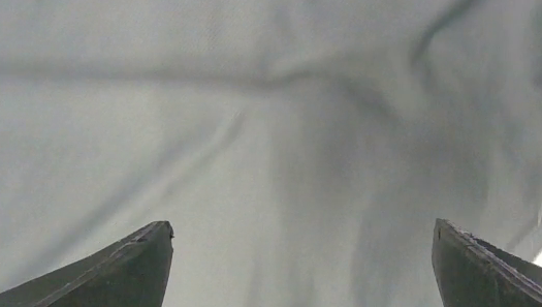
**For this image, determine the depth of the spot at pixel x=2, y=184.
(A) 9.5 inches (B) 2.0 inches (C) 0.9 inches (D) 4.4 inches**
A

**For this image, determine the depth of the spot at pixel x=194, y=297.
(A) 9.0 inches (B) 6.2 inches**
A

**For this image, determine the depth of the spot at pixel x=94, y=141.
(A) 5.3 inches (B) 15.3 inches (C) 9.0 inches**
C

